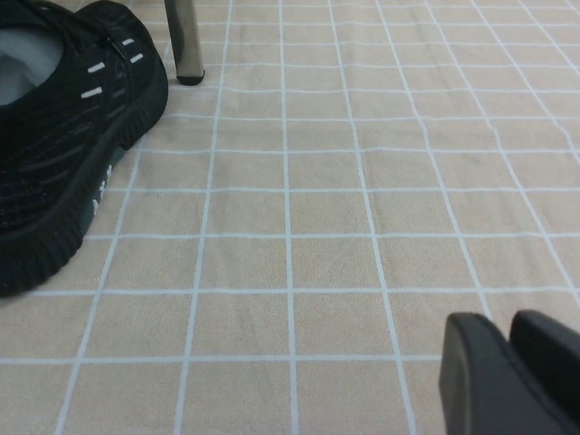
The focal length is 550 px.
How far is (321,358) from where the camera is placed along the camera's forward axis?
0.826ft

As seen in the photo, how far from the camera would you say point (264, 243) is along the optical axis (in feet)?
1.000

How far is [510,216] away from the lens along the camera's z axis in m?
0.328

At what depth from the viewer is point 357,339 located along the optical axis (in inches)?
10.25

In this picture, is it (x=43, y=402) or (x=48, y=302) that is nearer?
(x=43, y=402)

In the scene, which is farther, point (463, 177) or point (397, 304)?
point (463, 177)

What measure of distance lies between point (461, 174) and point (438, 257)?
7.9cm

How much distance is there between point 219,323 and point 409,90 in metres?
0.259

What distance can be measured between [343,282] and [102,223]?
14.2cm

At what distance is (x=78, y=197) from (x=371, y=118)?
21.4 centimetres

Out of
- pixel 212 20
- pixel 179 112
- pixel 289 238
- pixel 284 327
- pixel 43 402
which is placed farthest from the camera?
pixel 212 20

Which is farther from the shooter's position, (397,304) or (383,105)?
(383,105)

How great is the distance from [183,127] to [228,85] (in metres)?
0.067

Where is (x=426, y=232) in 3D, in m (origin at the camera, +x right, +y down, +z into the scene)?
(0.078, 0.009, 0.316)

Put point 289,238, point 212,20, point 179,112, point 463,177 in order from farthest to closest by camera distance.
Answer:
point 212,20, point 179,112, point 463,177, point 289,238

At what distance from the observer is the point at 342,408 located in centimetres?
23.4

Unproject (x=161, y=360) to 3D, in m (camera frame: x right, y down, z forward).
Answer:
(-0.059, 0.065, 0.248)

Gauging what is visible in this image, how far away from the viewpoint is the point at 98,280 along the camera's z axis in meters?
0.282

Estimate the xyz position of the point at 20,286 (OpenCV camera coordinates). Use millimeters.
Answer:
(-131, 33, 265)

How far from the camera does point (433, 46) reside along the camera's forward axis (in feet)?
1.606

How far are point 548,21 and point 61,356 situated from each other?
517 mm

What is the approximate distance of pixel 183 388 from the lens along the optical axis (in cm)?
23.8

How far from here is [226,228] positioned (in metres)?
0.313
